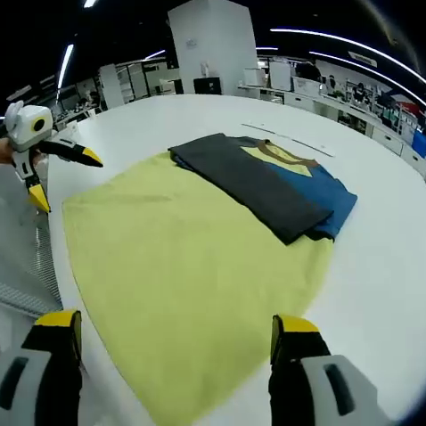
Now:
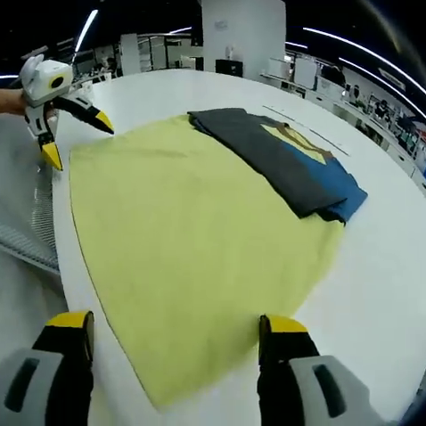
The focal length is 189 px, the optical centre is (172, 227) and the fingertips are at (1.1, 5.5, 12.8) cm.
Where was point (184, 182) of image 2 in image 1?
[171, 226]
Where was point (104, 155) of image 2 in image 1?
[93, 205]
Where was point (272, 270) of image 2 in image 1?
[259, 303]
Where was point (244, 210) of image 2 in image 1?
[229, 248]
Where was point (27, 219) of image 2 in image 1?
[26, 267]
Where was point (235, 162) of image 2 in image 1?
[218, 196]
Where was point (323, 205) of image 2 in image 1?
[310, 225]
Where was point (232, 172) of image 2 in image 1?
[215, 208]
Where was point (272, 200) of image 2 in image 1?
[256, 231]
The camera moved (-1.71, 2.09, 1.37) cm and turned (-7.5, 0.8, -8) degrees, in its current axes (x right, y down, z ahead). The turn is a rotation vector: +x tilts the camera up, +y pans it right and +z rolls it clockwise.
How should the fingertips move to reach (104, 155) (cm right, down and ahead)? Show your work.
In image 1: (93, 205)
Lens distortion: too large to triangulate
Depth by eye ≈ 26.0 cm
Right of the camera ≈ -10.4 cm
Down from the camera ≈ -11.0 cm
From the fingertips = (right, down, depth) − fingertips = (-10.4, -11.0, 26.0) − (1.1, 5.5, 12.8) = (-11.5, -16.5, 13.2) cm
Between the fingers? no
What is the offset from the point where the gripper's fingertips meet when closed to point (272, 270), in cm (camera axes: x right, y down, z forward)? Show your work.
In image 1: (259, 303)
Lens distortion: too large to triangulate
Depth by eye ≈ 13.4 cm
Right of the camera ≈ 8.0 cm
Down from the camera ≈ 3.5 cm
From the fingertips = (right, down, depth) − fingertips = (8.0, 3.5, 13.4) − (1.1, 5.5, 12.8) = (6.9, -2.0, 0.6) cm
Between the fingers? no
